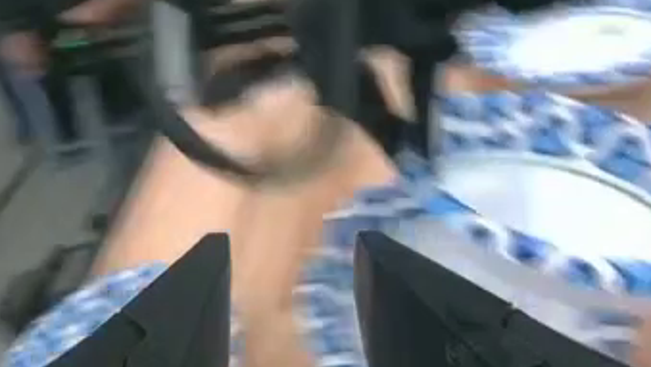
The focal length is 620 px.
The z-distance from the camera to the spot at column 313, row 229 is 507 mm.
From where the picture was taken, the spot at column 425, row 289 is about 84 mm away.
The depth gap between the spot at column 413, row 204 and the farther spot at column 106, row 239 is 227 mm.
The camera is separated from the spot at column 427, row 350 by 79 mm.
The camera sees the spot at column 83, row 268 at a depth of 532 mm.
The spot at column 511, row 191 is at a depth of 364 mm.
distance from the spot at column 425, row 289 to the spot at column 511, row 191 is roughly 294 mm
